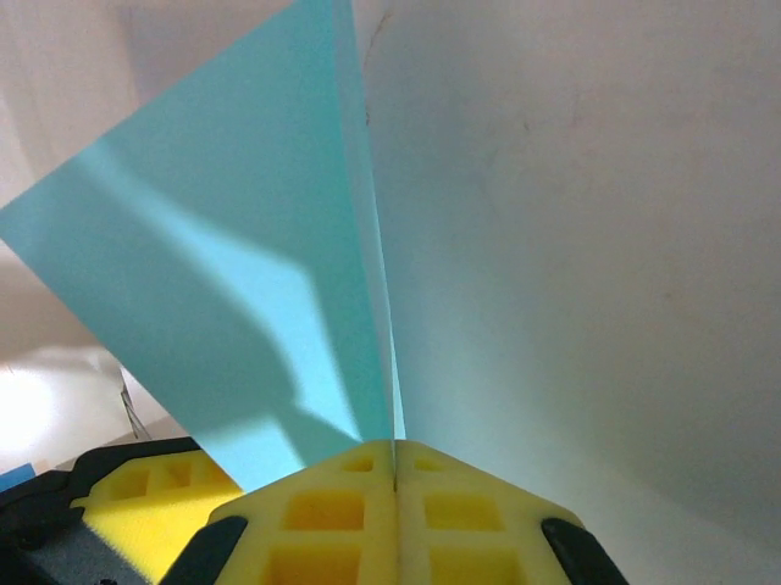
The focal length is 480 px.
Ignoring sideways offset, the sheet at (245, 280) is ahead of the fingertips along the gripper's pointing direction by 35 mm.
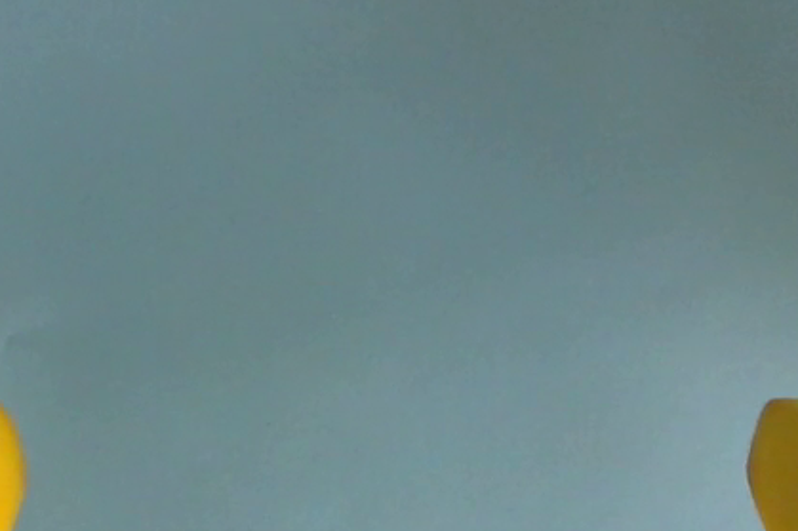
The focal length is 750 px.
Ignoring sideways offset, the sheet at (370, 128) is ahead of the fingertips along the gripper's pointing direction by 38 mm.
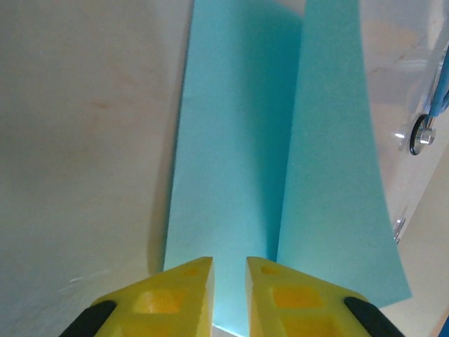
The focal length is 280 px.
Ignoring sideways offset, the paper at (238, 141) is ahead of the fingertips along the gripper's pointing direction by 22 mm.
